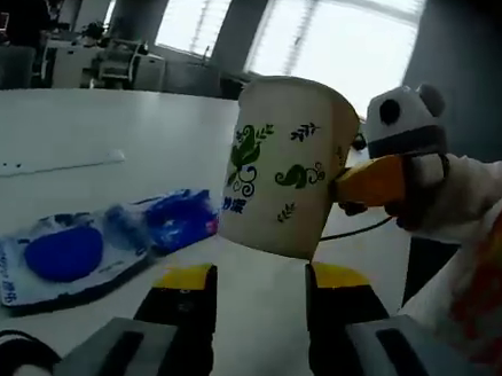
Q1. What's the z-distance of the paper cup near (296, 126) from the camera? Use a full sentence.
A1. The paper cup near (296, 126) sits 111mm from the camera.

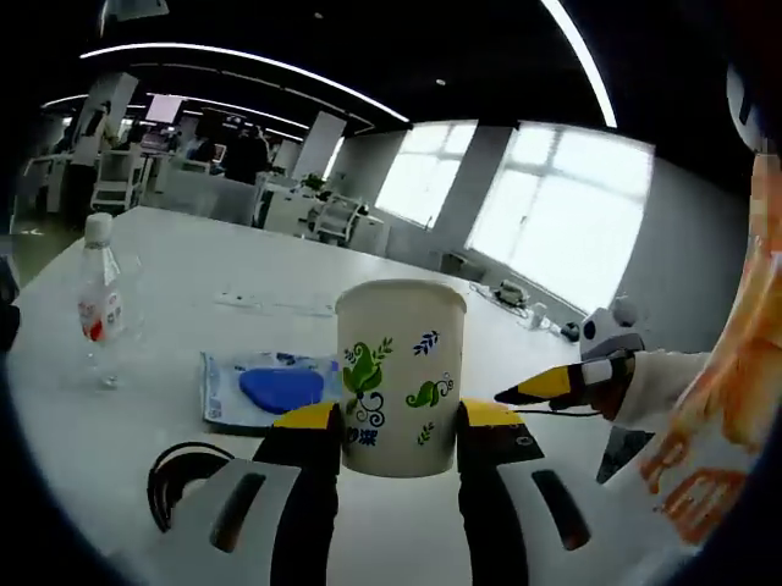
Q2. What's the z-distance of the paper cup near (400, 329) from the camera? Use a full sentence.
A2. The paper cup near (400, 329) sits 95mm from the camera.

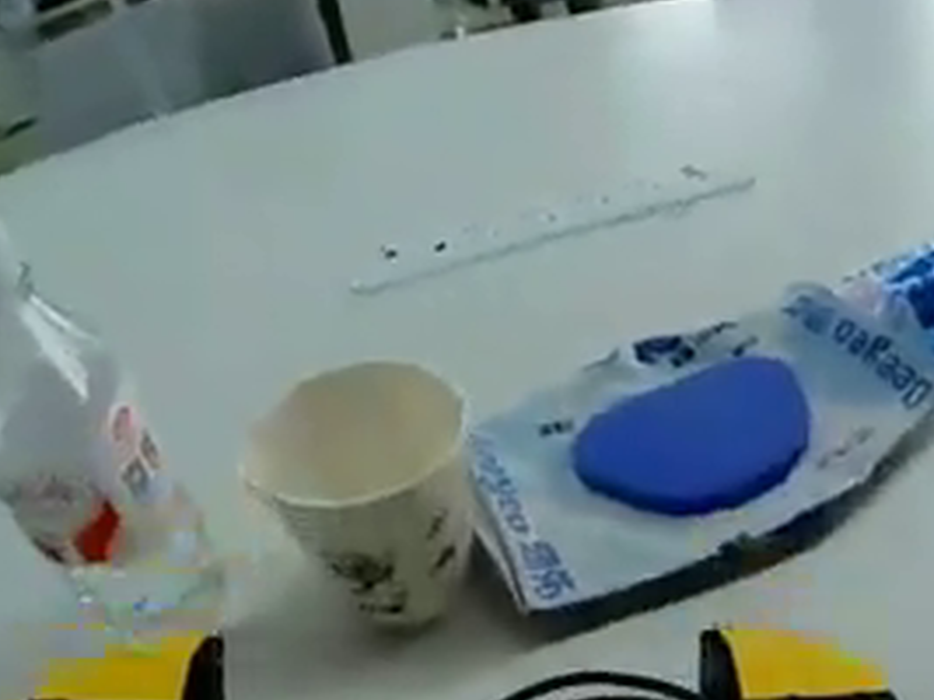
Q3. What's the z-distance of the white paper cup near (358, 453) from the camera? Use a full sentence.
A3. The white paper cup near (358, 453) sits 254mm from the camera.

